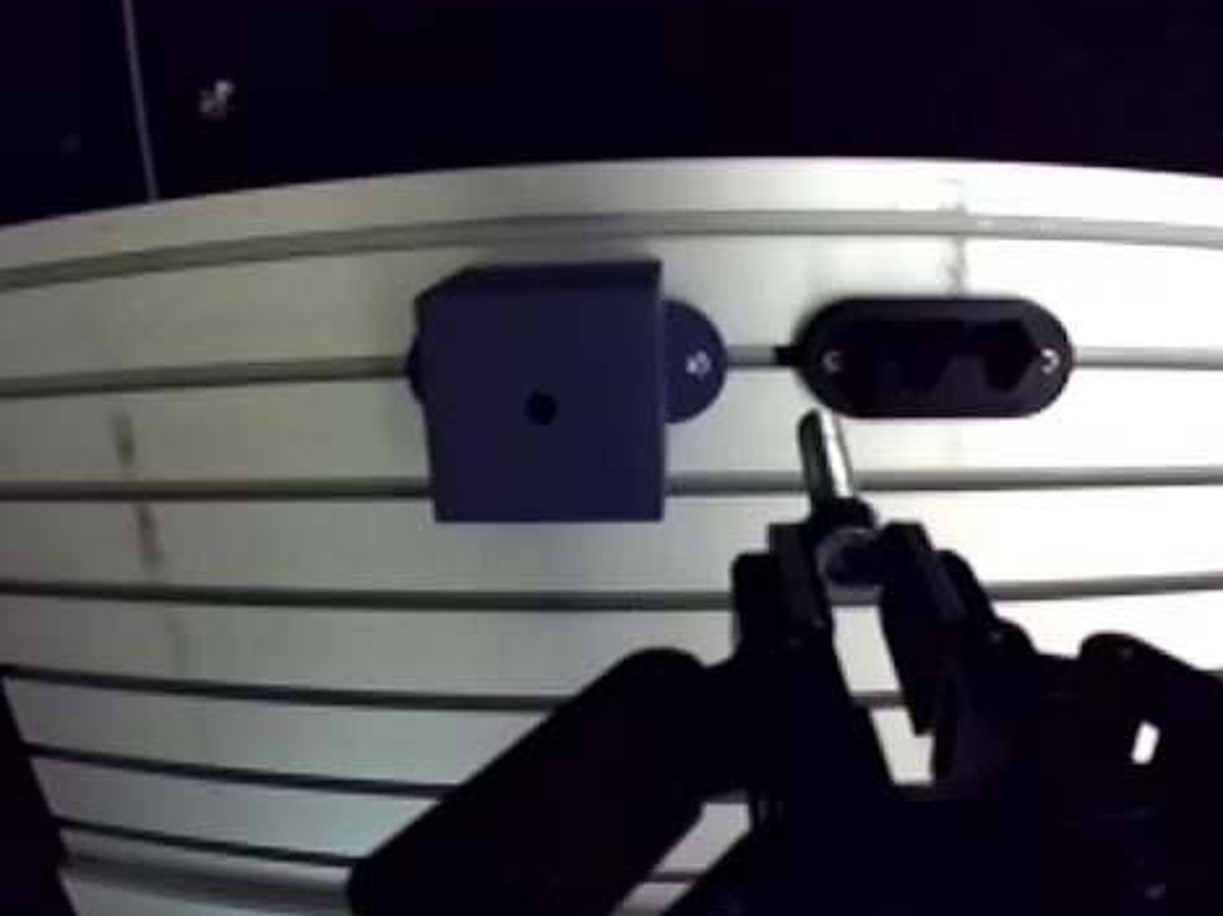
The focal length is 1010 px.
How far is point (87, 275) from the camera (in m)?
0.371
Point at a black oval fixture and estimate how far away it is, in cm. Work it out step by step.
Position in the image: (937, 361)
Endpoints: (780, 357), (1073, 357)
Size in pixels = 1073 − 780 = 293 px
Physical size ≈ 11.2 cm
Distance = focal length × physical size / size in pixels = 1010 × 11.2 / 293 = 38.6 cm
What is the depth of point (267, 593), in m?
0.416
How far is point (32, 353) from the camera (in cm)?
37.8
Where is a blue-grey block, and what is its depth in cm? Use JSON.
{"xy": [535, 476], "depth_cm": 31.3}
